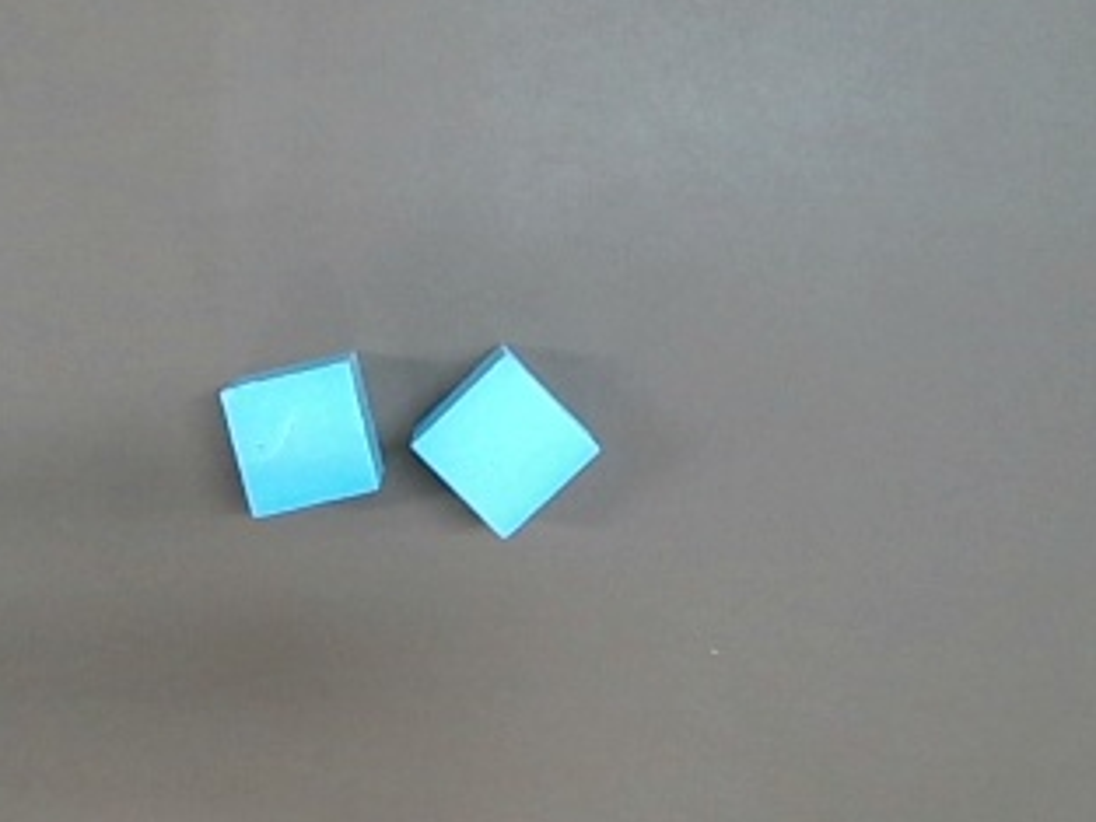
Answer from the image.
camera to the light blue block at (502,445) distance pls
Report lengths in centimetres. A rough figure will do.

Approx. 61 cm

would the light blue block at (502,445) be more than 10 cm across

No

